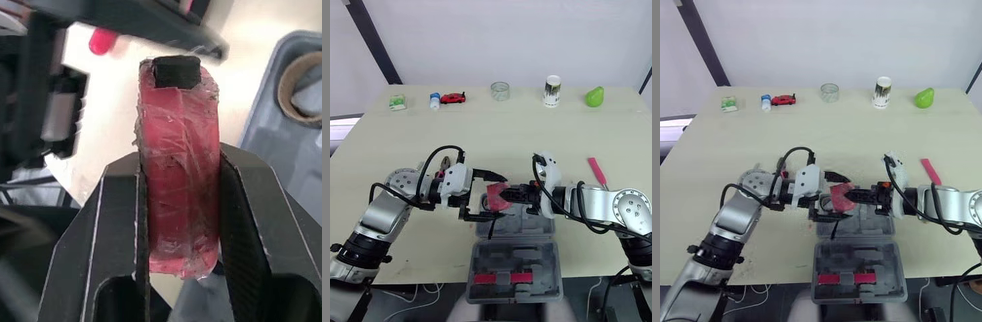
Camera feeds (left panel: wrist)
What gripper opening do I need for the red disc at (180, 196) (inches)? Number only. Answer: 0.7
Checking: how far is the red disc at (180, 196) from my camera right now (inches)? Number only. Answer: 3.3
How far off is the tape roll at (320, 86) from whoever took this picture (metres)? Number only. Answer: 0.200
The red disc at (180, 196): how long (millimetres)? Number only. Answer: 51
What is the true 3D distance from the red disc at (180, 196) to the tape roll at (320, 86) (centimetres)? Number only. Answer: 15.1
